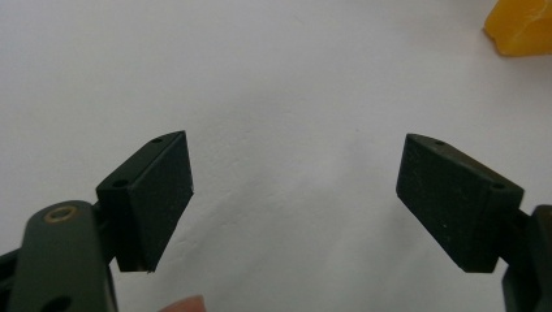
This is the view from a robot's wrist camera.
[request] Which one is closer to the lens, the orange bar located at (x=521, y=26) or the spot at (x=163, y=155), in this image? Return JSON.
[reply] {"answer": "spot at (x=163, y=155)"}
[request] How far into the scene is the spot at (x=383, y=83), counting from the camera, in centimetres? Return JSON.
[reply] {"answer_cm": 15.7}
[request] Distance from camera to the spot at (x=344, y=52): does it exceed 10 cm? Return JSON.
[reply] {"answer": true}
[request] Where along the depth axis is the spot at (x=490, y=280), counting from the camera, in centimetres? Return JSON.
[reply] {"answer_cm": 10.8}
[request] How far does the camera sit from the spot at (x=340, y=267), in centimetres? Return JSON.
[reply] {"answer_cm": 11.3}
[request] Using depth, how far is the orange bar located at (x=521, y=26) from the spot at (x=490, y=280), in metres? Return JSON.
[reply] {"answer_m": 0.129}
